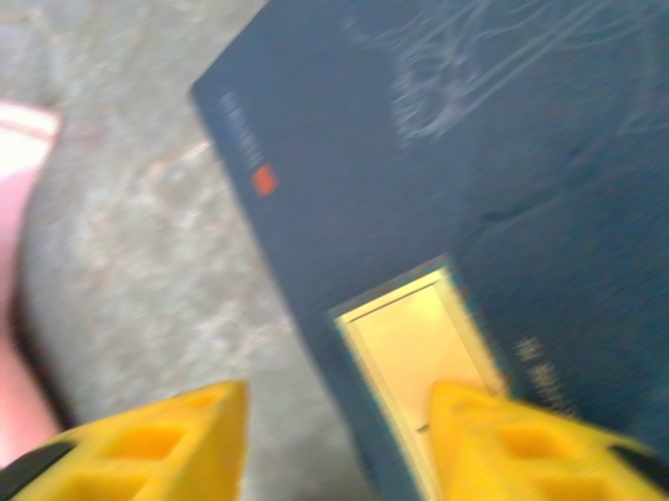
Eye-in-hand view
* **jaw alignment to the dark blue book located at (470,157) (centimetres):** right 2.9 / up 5.1
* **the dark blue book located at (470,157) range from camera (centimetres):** 9.1
